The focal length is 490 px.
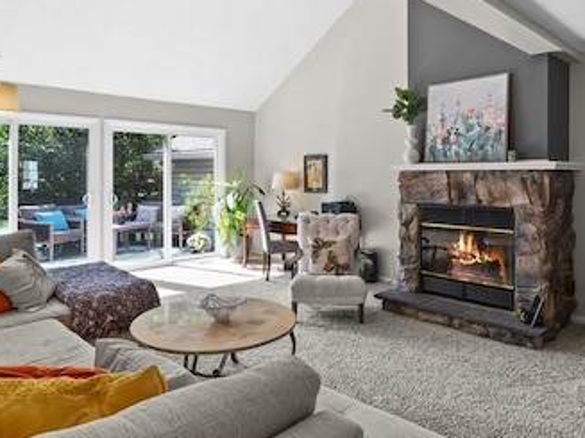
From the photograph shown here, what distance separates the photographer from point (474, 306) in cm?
419

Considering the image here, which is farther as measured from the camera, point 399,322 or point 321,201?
point 321,201

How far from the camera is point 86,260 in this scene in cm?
611

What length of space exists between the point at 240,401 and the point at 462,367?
8.65 ft

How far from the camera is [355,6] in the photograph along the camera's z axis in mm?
5979

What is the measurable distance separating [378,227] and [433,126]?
5.54 ft

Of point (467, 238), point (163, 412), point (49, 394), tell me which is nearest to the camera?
point (163, 412)

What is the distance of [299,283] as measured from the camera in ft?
13.7

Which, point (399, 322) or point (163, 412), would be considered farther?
point (399, 322)

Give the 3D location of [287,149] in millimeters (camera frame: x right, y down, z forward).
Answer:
(-69, -1032, 6986)

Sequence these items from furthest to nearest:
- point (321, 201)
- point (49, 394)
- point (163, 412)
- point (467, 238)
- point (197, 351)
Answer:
1. point (321, 201)
2. point (467, 238)
3. point (197, 351)
4. point (49, 394)
5. point (163, 412)

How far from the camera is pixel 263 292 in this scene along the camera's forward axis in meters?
5.31

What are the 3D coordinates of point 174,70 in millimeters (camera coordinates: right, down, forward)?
(-1444, -1840, 5875)

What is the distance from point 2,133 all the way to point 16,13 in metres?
1.60

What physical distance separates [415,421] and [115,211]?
4907 mm

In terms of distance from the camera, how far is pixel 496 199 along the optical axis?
4.03 m

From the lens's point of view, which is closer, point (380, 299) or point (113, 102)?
point (380, 299)

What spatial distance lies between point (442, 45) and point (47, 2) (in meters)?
3.67

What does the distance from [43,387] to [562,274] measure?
3983 millimetres

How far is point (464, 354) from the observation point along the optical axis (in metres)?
3.48

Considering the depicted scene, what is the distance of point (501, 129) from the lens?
13.3 feet

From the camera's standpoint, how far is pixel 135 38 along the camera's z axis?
5.10 meters

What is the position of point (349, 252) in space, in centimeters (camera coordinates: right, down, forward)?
(65, 36, 551)
